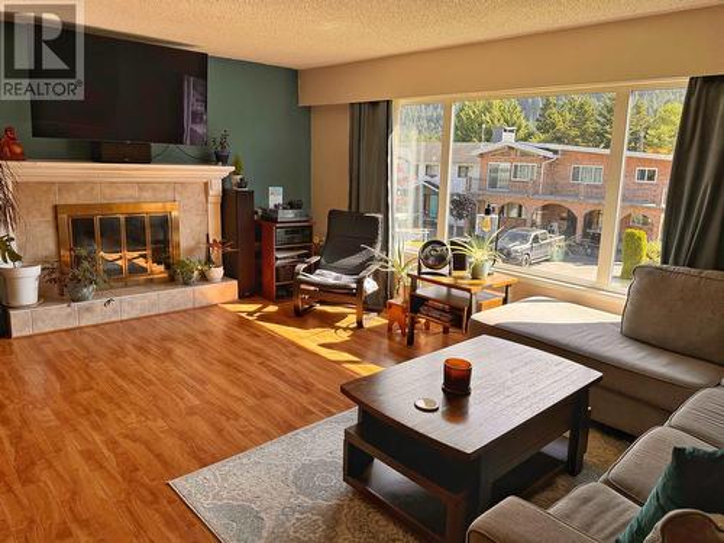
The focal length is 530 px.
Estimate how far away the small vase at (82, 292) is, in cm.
430.1
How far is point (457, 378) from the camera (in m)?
2.197
